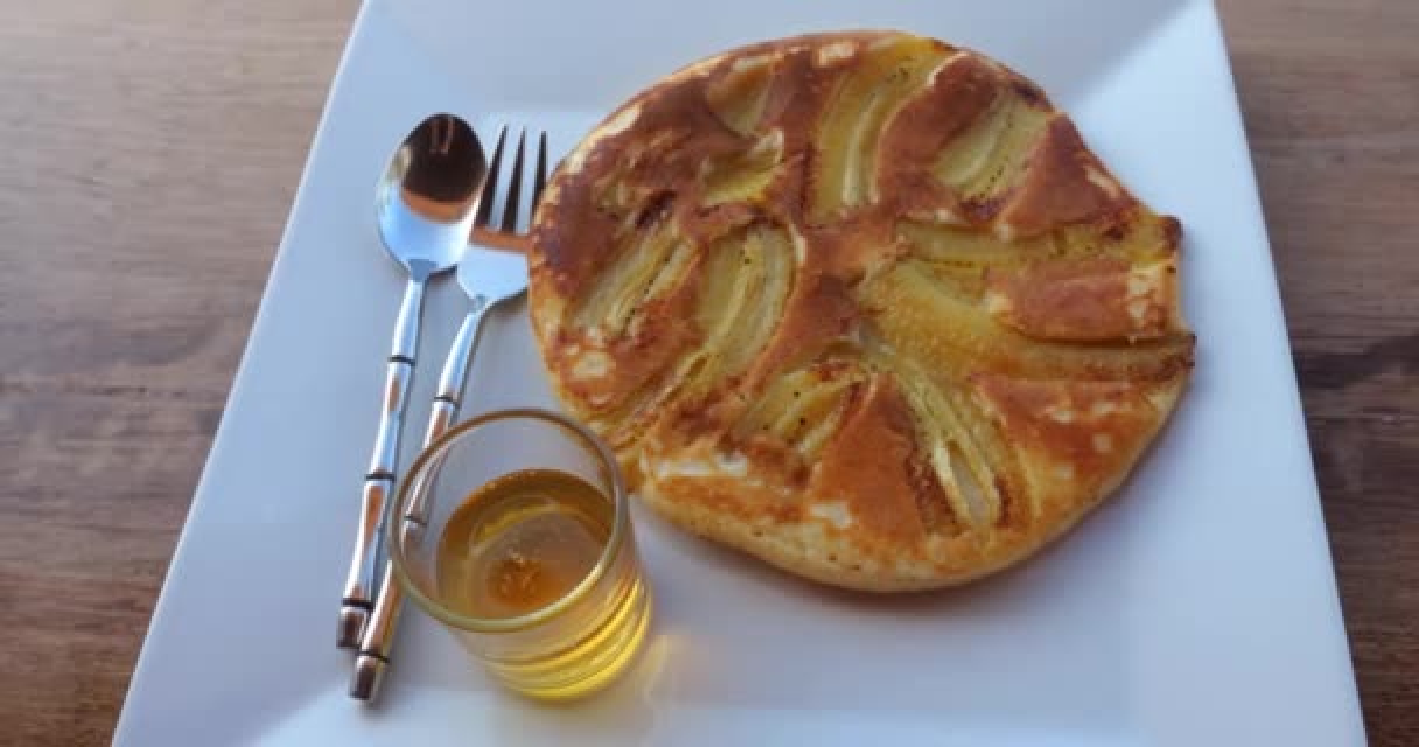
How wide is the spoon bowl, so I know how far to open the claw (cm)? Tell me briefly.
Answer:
The spoon bowl: about 2.5 centimetres.
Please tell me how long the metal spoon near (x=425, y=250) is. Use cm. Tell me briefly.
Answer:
Best guess, 13.4 centimetres.
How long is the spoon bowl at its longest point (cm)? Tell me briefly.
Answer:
Maybe 4.1 centimetres.
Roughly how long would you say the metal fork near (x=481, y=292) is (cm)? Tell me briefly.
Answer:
13.7 centimetres.
